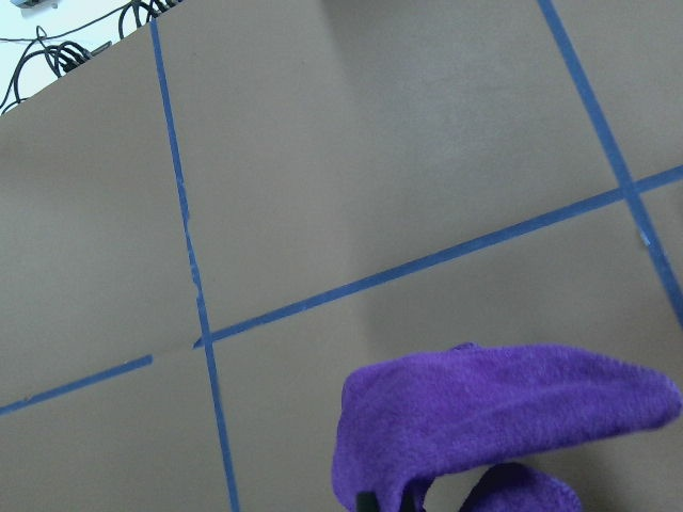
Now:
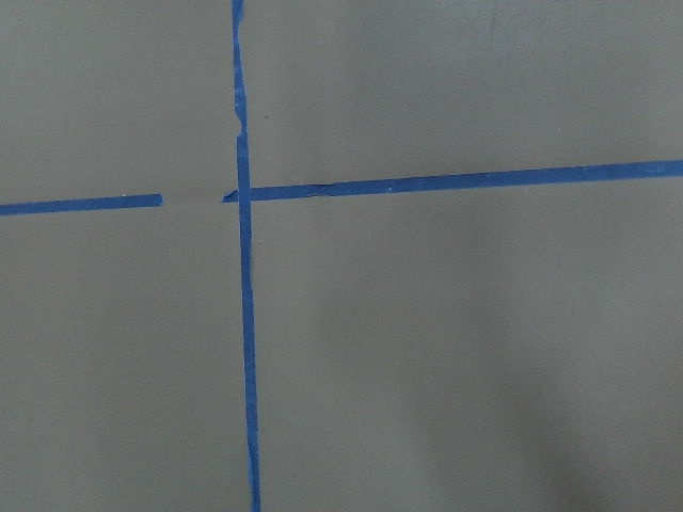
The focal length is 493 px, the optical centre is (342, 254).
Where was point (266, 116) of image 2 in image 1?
[213, 279]
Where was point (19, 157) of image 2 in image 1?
[54, 352]
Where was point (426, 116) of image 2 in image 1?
[316, 250]
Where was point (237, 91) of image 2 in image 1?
[192, 266]
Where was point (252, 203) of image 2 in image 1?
[213, 344]
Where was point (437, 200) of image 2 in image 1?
[337, 307]
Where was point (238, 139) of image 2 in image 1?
[197, 299]
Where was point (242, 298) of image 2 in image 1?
[217, 420]
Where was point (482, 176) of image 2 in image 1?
[363, 281]
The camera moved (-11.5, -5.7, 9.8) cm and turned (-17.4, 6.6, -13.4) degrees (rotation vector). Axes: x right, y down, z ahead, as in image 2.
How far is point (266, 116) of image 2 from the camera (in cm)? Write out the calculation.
Same point in image 1: (213, 279)
Lens distortion: small
Corrected for the turn = (213, 279) rotated by (17.4, -6.6, 13.4) degrees = (159, 85)
Parallax in x = 159 - 266 = -107 px
Pixels from centre = 159 - 342 = -183 px
Depth = (focal length * move right - pixels from centre * move ahead) / parallax = (493 * (-11.5) - (-183) * 9.8) / (-107) = (-5669.5 - (-1793.4)) / (-107) = -3876.1 / (-107) = 36.2 cm
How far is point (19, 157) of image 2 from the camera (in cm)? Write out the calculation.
Same point in image 1: (54, 352)
Lens distortion: small
Corrected for the turn = (54, 352) rotated by (17.4, -6.6, 13.4) degrees = (-29, 121)
Parallax in x = -29 - 19 = -48 px
Pixels from centre = -29 - 342 = -371 px
Depth = (focal length * move right - pixels from centre * move ahead) / parallax = (493 * (-11.5) - (-371) * 9.8) / (-48) = (-5669.5 - (-3635.8)) / (-48) = -2033.7 / (-48) = 42.4 cm
